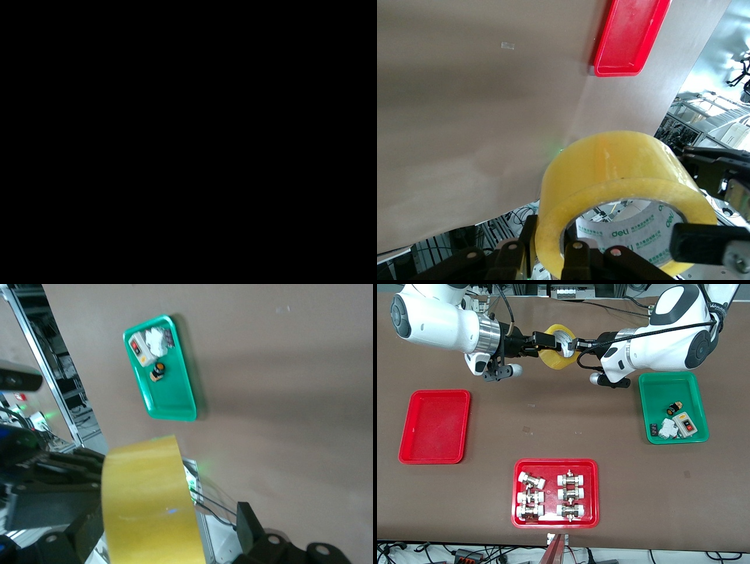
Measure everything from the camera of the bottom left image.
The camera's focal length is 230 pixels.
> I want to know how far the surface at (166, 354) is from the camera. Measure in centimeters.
72.0 centimeters
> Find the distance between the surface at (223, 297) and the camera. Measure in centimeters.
52.8 centimeters
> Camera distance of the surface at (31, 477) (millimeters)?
148 millimeters
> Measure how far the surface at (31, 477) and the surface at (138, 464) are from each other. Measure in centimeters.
7.6 centimeters
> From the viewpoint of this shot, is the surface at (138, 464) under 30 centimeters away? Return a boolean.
True
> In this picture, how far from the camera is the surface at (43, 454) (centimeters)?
18.4 centimeters
